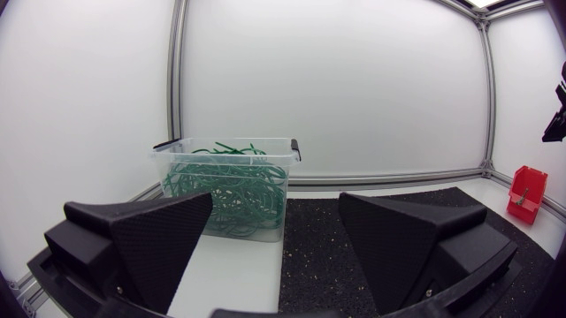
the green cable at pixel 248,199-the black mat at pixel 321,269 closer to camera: black mat
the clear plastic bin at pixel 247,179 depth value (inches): 12.5
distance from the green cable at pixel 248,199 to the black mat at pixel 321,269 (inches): 6.6
